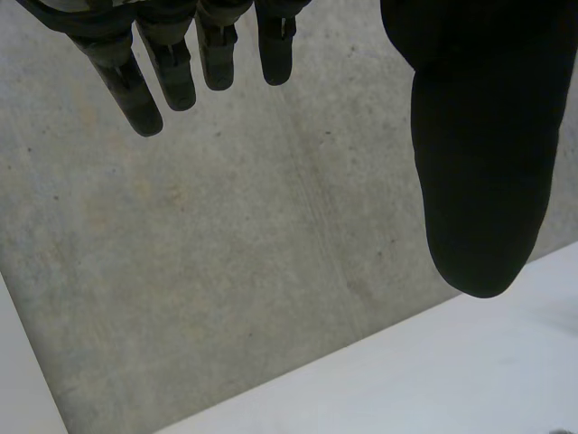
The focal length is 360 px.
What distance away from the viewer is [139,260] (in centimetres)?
65.4

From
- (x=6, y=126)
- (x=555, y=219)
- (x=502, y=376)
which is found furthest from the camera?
(x=555, y=219)

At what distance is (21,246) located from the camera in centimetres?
61.7

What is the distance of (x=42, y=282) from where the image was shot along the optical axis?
624 mm

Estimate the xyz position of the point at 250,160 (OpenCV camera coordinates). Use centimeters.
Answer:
(-7.6, -11.6, 69.1)

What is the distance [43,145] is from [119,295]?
0.30 meters

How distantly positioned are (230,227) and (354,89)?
38.0 centimetres

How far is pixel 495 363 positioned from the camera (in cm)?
50.6

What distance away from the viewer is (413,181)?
2.486 ft

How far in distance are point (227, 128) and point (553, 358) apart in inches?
24.95

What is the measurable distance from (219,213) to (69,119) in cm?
31.1

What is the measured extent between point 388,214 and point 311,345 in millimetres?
315

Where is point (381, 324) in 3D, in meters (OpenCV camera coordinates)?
(0.194, 0.220, 0.747)

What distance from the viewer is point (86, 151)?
634 millimetres

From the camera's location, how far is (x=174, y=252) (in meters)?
0.67

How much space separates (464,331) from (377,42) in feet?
1.95

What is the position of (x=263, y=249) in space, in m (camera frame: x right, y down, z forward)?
(-0.052, 0.057, 0.698)

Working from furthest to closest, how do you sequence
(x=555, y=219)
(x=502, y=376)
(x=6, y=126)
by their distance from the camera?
(x=555, y=219)
(x=6, y=126)
(x=502, y=376)

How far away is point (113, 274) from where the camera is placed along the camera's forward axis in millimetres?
646

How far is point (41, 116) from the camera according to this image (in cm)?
62.0

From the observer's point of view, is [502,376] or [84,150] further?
[84,150]

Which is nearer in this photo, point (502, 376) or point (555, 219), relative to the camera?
point (502, 376)
